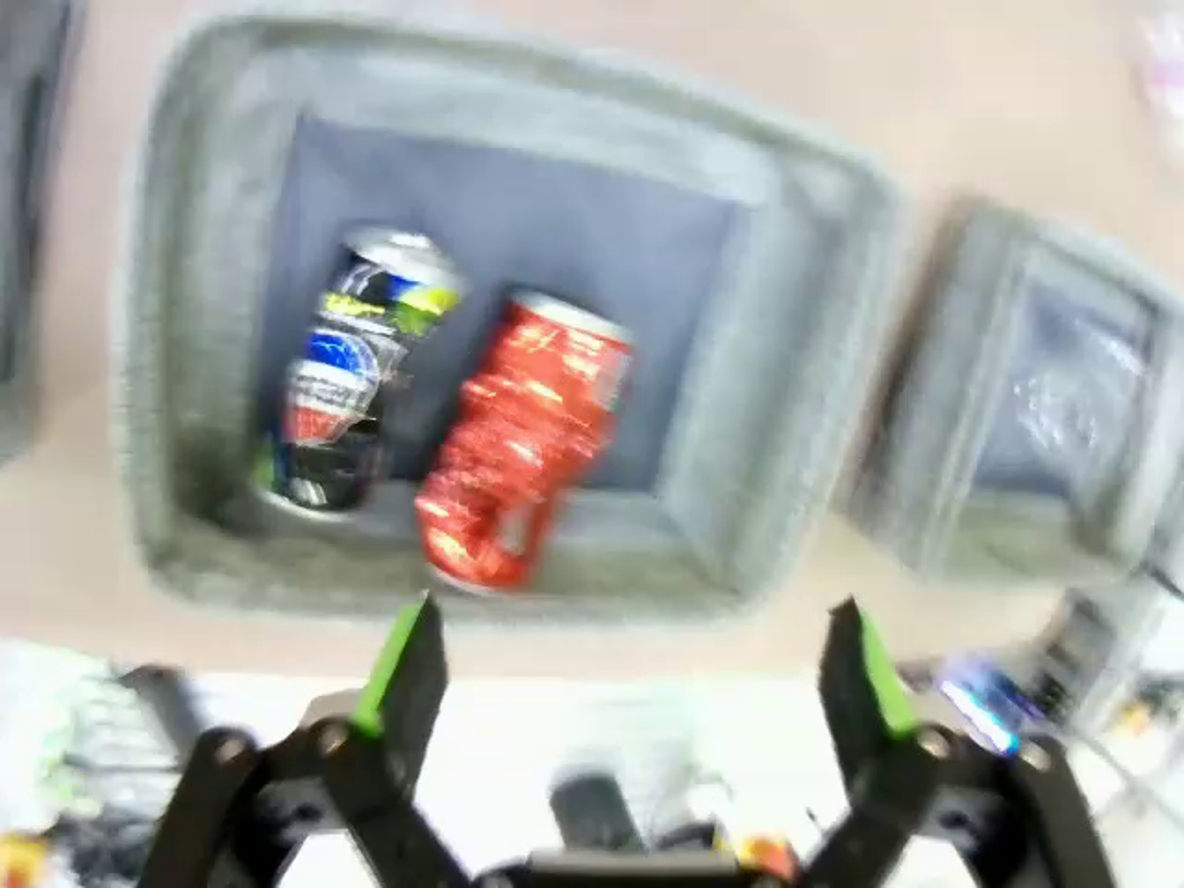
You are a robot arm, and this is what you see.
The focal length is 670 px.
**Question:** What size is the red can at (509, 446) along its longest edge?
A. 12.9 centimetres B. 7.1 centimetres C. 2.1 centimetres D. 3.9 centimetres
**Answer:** A

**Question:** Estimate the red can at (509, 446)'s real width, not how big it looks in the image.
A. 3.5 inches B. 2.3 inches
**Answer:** B

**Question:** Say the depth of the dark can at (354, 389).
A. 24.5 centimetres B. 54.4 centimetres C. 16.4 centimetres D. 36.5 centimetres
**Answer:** A

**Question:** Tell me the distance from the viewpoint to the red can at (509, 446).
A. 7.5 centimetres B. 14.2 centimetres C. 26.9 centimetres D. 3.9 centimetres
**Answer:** C

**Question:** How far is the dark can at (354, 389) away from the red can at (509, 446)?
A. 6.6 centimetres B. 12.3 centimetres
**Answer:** A

